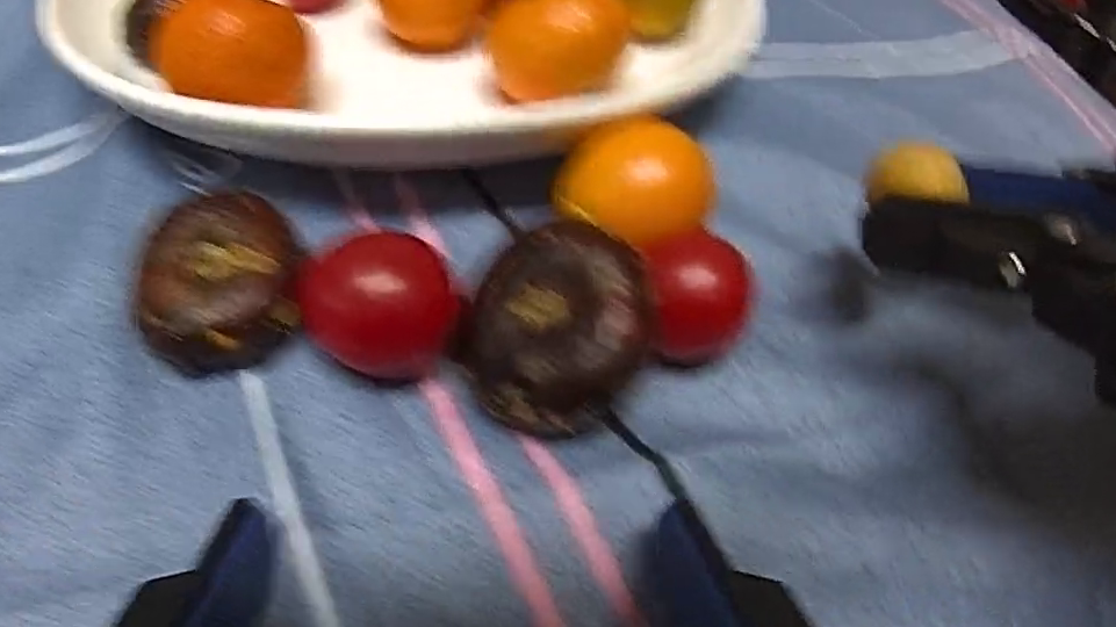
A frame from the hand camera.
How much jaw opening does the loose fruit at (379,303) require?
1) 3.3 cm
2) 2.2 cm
1

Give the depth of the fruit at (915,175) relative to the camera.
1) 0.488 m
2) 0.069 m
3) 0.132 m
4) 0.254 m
3

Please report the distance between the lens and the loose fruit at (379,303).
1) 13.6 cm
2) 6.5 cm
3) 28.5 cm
1

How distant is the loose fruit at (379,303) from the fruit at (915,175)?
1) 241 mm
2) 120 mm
2

